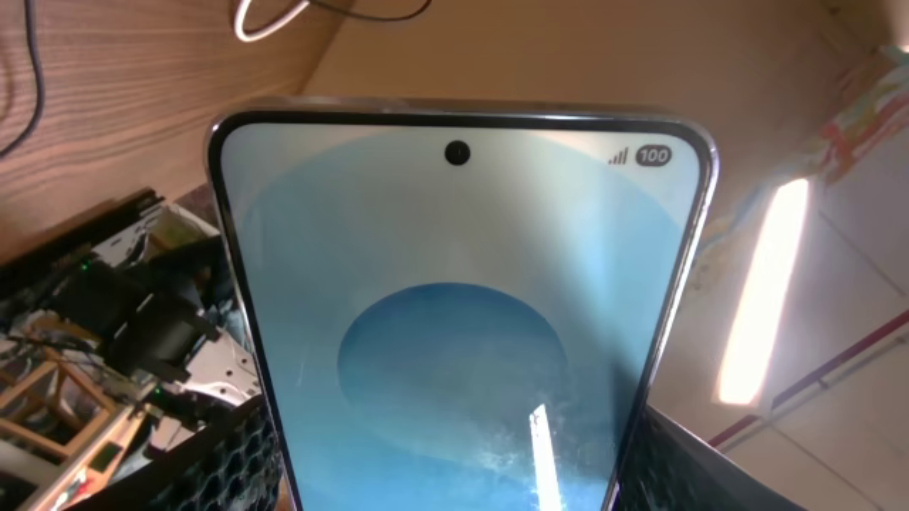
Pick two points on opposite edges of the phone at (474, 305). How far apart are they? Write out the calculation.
Physical size ≈ 7.3 cm
Edges: (243, 305), (675, 305)
Size in pixels = 675 - 243 = 432 px
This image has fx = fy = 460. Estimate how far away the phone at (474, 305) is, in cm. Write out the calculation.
Depth = focal length · physical size / size in pixels = 460 · 7.3 / 432 = 7.8 cm
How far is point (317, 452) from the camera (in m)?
0.094
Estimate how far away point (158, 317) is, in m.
0.437
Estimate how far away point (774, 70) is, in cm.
76.0
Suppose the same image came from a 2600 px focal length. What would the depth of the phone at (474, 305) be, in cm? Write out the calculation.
Depth = focal length · physical size / size in pixels = 2600 · 7.3 / 432 = 43.9 cm
